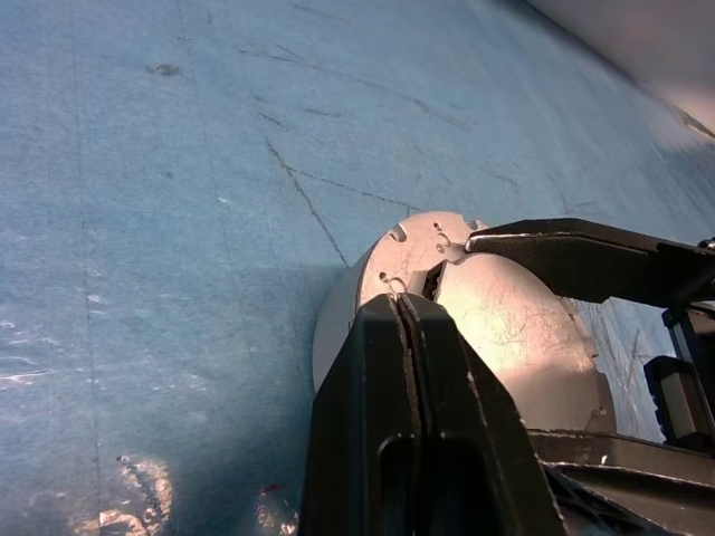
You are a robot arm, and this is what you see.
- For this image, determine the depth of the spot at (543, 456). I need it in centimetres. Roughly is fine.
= 8
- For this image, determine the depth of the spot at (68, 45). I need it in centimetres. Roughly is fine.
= 15
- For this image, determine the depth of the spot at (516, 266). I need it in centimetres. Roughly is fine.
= 13
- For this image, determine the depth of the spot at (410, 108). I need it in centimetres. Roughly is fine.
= 25
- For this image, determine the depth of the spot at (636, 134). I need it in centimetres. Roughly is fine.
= 50
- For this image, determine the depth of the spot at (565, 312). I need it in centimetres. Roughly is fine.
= 13
